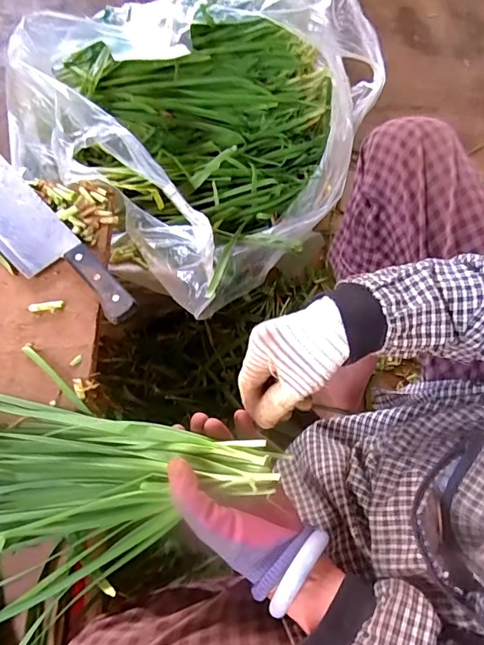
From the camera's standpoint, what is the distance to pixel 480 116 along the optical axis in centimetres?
112.0

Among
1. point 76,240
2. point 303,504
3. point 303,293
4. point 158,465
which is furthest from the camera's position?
point 303,293

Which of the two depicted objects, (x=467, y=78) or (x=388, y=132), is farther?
(x=467, y=78)

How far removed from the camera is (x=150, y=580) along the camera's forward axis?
673 mm

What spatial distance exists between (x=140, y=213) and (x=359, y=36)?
1.404 ft

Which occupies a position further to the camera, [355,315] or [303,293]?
[303,293]

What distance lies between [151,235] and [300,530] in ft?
1.225

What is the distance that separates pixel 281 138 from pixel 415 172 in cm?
28.9

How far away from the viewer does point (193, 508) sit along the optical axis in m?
0.330

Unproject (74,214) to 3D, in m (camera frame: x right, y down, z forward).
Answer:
(-0.183, -0.116, 0.518)

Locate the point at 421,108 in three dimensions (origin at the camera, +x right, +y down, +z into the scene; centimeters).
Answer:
(46.6, -54.8, 121.2)

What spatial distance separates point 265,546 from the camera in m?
0.330

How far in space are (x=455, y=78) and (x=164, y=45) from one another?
2.929ft

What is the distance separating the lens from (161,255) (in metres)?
0.561

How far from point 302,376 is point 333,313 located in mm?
55

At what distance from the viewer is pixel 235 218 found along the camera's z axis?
2.108 ft

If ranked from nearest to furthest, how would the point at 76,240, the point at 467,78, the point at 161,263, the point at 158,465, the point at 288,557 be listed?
the point at 288,557
the point at 158,465
the point at 76,240
the point at 161,263
the point at 467,78

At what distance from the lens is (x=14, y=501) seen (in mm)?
357

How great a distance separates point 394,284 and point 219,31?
54.3 centimetres

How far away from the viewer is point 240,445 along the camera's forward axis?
1.207 ft

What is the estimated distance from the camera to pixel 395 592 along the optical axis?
29.2 cm

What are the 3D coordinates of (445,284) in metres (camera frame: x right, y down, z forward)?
(0.161, -0.029, 0.354)

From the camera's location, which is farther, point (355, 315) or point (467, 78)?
point (467, 78)
